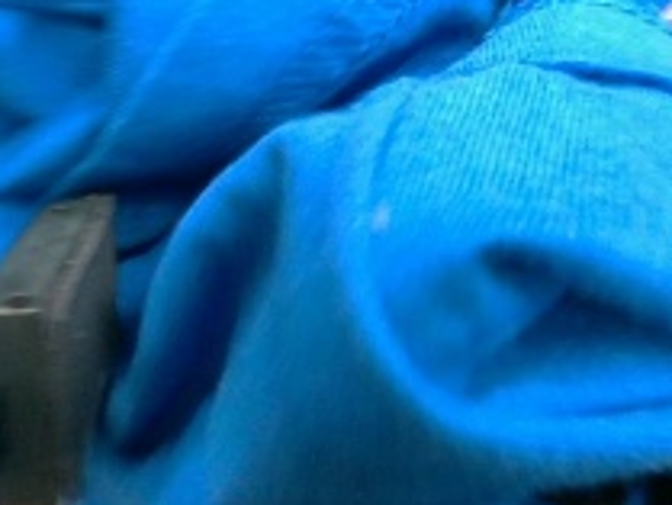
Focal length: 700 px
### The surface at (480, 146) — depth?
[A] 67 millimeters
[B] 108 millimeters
[A] 67 millimeters

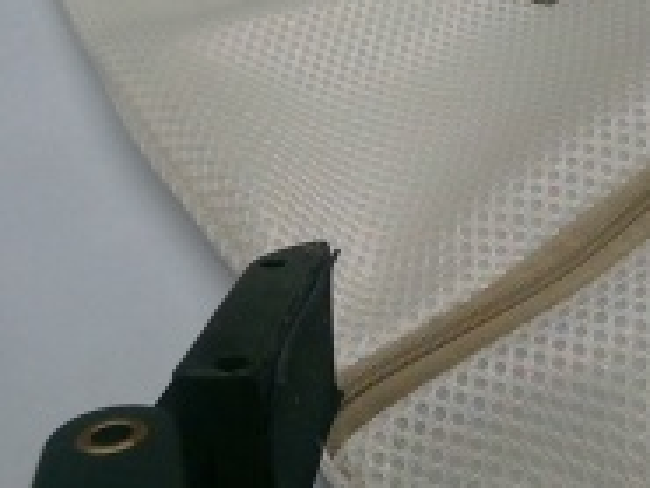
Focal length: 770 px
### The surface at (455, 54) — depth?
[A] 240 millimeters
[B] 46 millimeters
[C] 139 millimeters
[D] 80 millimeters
[A] 240 millimeters

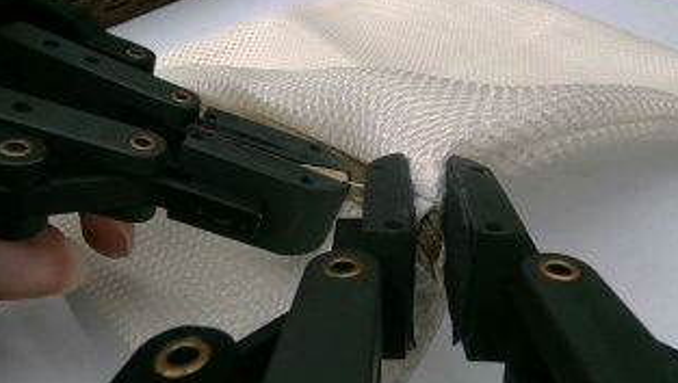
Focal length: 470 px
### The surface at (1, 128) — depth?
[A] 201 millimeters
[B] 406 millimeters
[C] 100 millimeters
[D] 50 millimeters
[C] 100 millimeters

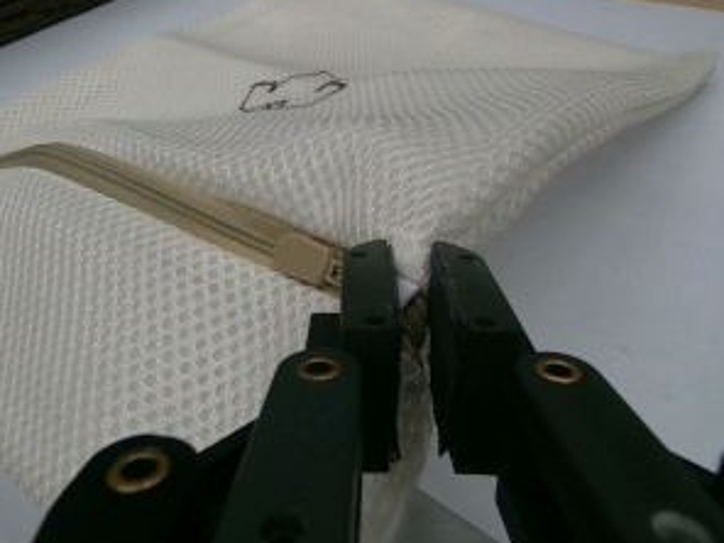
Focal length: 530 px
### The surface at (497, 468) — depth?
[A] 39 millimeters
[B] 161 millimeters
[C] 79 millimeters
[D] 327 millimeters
[C] 79 millimeters

